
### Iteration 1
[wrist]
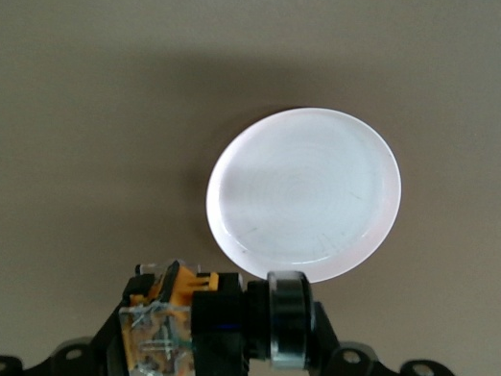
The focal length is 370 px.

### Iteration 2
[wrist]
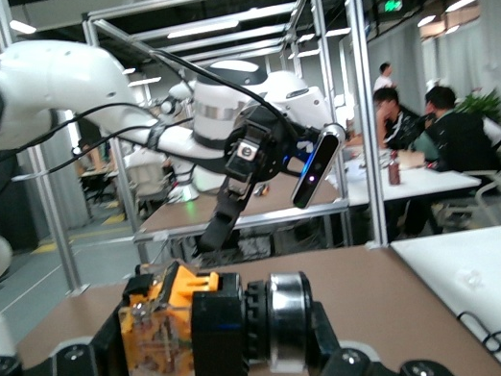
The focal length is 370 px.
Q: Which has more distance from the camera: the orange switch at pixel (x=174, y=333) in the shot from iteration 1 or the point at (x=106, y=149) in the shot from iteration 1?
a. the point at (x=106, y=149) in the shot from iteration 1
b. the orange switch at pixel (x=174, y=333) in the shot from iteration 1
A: a.
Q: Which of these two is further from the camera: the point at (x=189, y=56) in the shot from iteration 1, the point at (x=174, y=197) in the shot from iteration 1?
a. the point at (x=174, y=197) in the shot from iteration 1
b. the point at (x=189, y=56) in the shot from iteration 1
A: a.
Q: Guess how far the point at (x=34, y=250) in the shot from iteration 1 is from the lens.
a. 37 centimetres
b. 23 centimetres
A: a.
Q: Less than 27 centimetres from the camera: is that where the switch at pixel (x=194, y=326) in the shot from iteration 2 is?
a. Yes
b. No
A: a.
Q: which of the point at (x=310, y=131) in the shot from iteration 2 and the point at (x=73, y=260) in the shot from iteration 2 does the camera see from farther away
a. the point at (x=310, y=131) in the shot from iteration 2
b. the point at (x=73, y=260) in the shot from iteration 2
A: b.
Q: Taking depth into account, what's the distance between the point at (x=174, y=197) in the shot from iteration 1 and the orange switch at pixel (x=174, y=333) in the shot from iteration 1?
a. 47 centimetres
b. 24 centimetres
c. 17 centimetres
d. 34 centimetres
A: b.
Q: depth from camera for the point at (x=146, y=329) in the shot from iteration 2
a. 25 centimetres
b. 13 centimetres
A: b.
